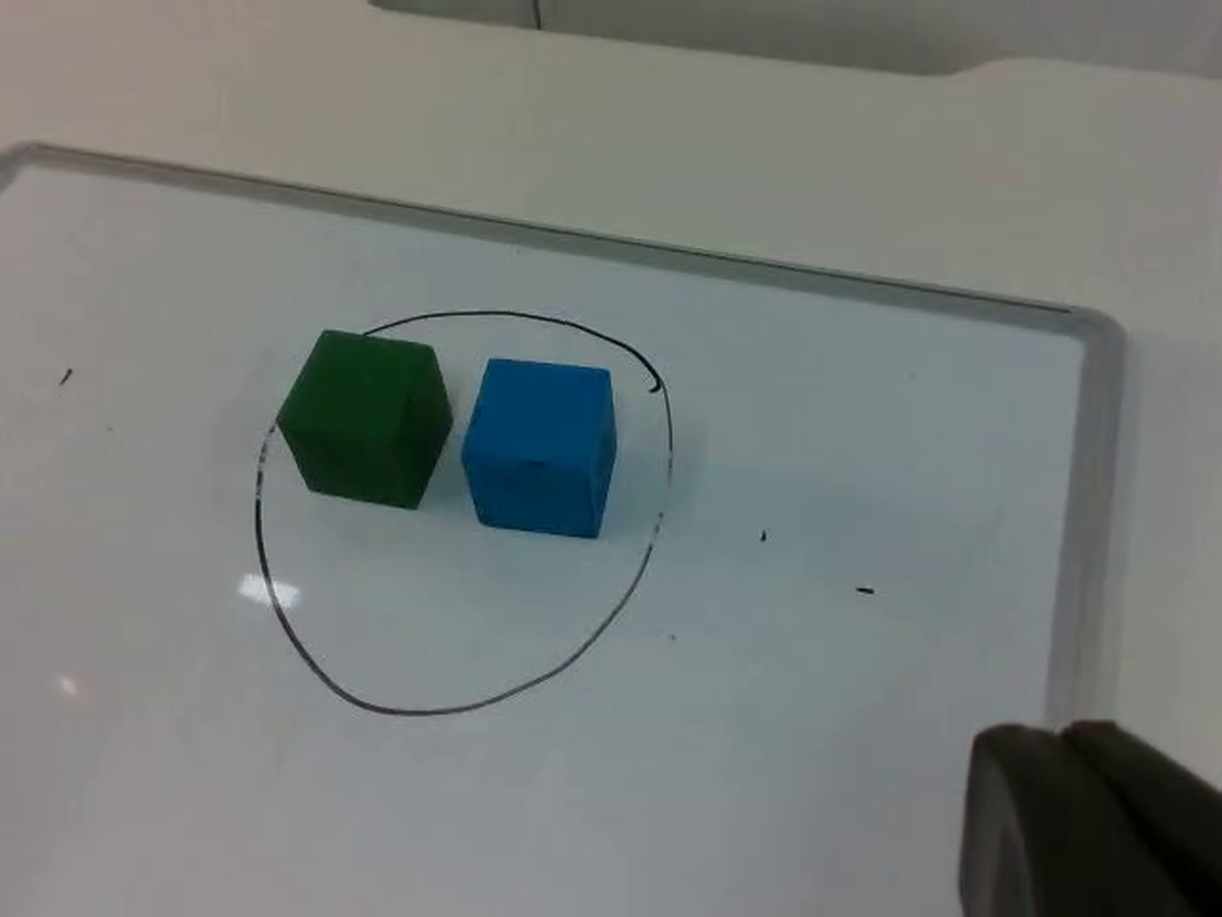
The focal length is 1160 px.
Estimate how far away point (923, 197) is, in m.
0.59
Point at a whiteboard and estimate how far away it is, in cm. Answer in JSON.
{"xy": [867, 591], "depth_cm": 44.7}
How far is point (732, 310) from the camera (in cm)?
54.1
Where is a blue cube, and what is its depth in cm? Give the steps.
Pixel: (541, 434)
Edge pixels: (529, 530), (549, 364)
Apparent span = √((549 − 529)² + (530 − 364)²) = 167 px
Actual span ≈ 6.7 cm
Distance = focal length × actual span / apparent span = 1160 × 6.7 / 167 = 46.5 cm
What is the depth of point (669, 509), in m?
0.47
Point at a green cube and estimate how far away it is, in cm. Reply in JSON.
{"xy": [367, 419], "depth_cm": 44.5}
